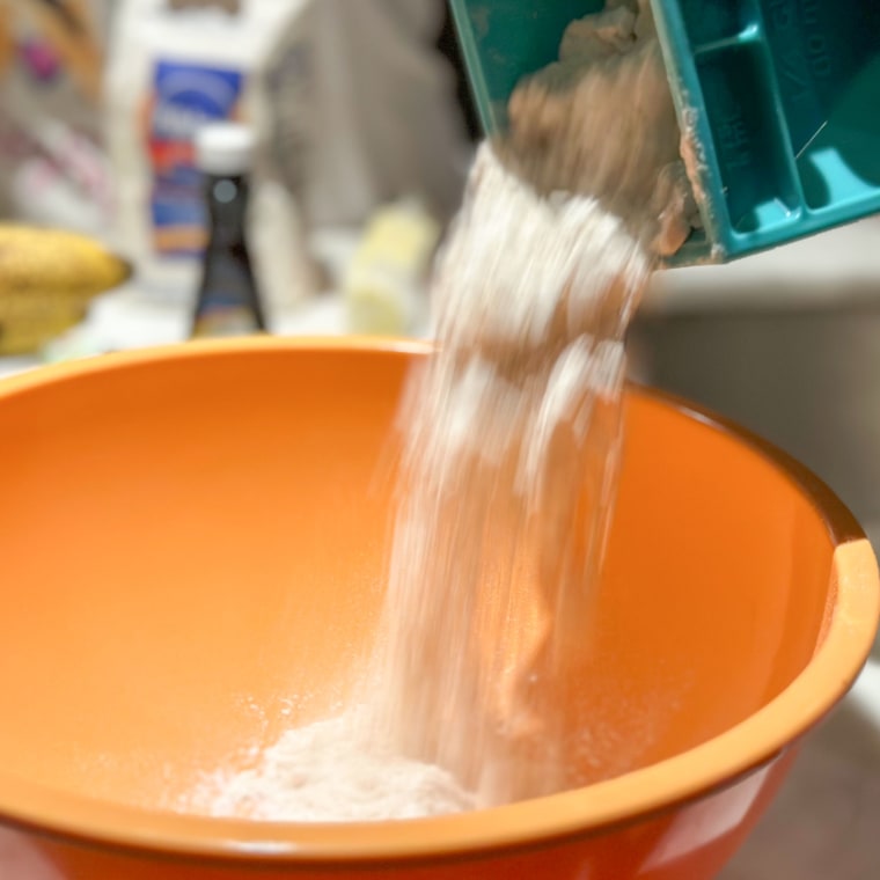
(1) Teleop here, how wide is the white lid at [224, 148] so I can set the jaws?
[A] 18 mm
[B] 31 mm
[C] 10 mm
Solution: B
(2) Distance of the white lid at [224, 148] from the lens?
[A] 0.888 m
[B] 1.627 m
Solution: A
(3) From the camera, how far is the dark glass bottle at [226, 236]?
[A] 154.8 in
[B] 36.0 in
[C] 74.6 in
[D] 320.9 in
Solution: B
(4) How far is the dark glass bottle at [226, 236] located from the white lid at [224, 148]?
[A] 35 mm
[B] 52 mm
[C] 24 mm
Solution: B
